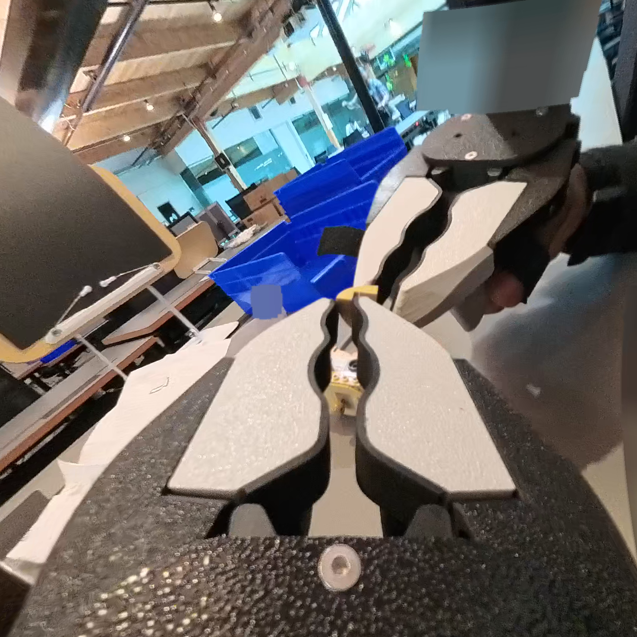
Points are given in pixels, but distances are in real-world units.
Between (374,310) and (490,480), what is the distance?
0.211ft

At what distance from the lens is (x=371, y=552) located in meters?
0.05

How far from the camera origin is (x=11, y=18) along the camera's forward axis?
291.9 centimetres

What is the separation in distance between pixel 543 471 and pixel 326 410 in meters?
0.04

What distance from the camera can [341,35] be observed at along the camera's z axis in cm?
139.5

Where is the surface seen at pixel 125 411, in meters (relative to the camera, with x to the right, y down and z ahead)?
(-0.254, 0.128, 0.485)

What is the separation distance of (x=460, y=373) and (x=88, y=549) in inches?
3.21

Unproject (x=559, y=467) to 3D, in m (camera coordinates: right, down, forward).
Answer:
(0.047, 0.029, 0.062)

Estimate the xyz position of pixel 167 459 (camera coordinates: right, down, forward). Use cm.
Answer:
(-2.9, 2.8, 6.9)

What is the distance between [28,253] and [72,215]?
0.315ft

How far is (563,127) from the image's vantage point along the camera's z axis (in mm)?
155

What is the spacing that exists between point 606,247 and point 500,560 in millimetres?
256

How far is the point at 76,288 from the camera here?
616 millimetres

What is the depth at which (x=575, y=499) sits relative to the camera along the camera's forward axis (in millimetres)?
57

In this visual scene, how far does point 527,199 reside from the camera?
144 mm

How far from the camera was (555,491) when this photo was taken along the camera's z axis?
58mm

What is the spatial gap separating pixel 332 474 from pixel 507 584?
0.21 metres

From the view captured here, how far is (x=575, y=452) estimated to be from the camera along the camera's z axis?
16.1 centimetres
